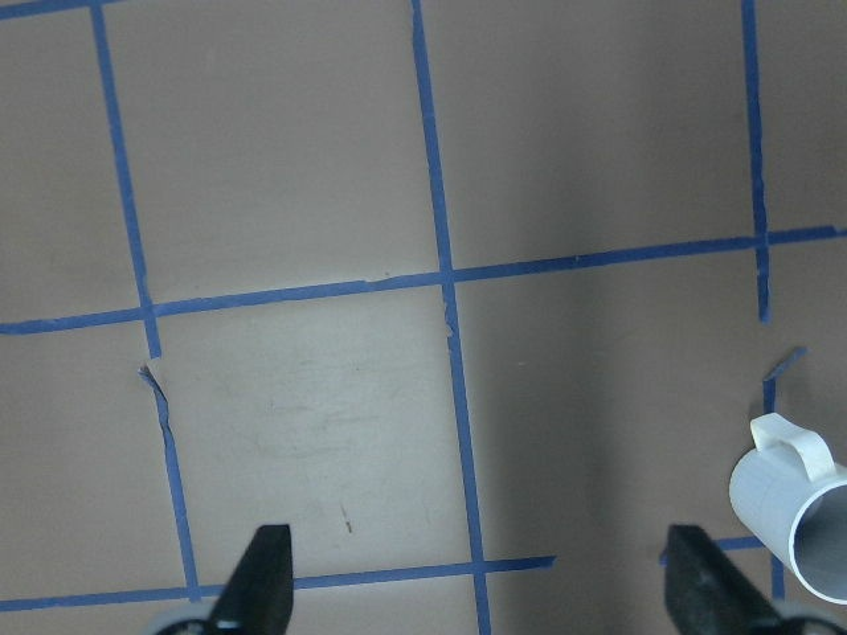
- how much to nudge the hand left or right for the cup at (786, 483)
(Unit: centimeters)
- For the cup at (786, 483): 23.2 cm to the right.
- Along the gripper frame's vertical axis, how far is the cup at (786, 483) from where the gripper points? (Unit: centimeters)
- The TCP, moving up or down in the tool frame to center on the cup at (786, 483), needs to go 8.3 cm down.
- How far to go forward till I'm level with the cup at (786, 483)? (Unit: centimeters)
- 25.3 cm more.
